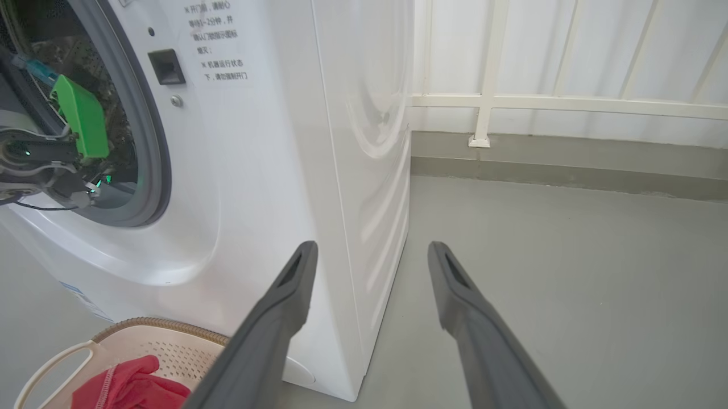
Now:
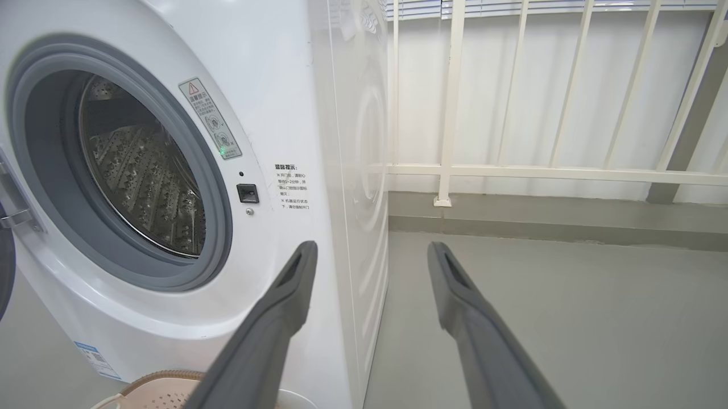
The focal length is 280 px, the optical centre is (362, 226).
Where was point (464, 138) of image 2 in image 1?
[513, 61]
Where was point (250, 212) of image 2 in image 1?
[177, 103]
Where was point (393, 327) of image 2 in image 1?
[410, 282]
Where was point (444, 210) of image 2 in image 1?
[480, 152]
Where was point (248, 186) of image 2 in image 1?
[164, 53]
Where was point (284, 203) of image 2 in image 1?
[207, 71]
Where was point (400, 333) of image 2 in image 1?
[418, 288]
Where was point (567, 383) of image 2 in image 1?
[622, 361]
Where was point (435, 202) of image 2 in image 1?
[471, 142]
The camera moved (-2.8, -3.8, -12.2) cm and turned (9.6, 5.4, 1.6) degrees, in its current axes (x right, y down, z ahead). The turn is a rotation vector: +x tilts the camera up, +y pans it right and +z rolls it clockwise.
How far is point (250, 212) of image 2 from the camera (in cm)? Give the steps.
Same point in image 1: (177, 103)
Lens distortion: small
Corrected for the turn = (177, 103) rotated by (-9.6, -5.4, -1.6) degrees = (146, 155)
Parallax in x = 146 - 250 = -104 px
Pixels from centre = 146 - 362 = -216 px
Depth = (focal length * move right - pixels from centre * move ahead) / parallax = (280 * (-2.8) - (-216) * (-12.2)) / (-104) = (-784 - 2635.2) / (-104) = -3419.2 / (-104) = 32.9 cm
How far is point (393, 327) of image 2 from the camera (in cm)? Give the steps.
Same point in image 1: (410, 282)
Lens distortion: small
Corrected for the turn = (410, 282) rotated by (-9.6, -5.4, -1.6) degrees = (387, 331)
Parallax in x = 387 - 393 = -6 px, too small to triangulate
Depth by eye ≈ 73.5 cm
